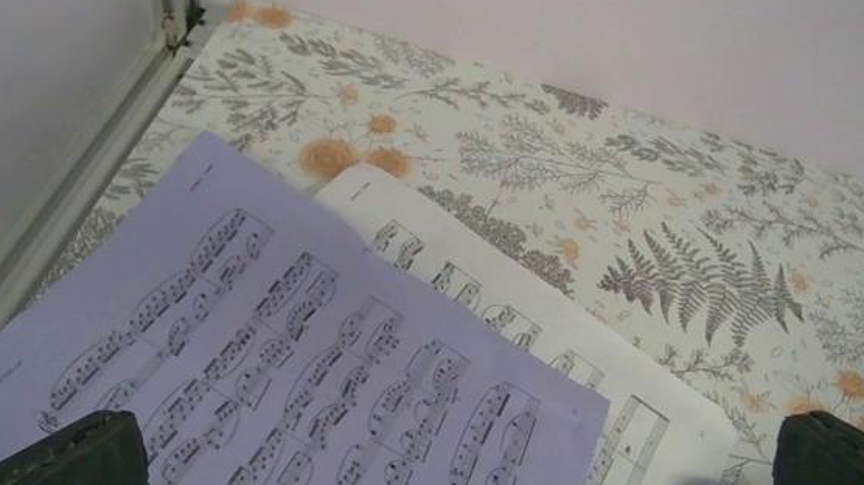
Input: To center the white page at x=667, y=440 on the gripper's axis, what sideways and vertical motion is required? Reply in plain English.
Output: It's 12.4 centimetres to the right and 22.0 centimetres down in the gripper's frame.
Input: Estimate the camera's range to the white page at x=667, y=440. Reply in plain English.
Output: 39.4 centimetres.
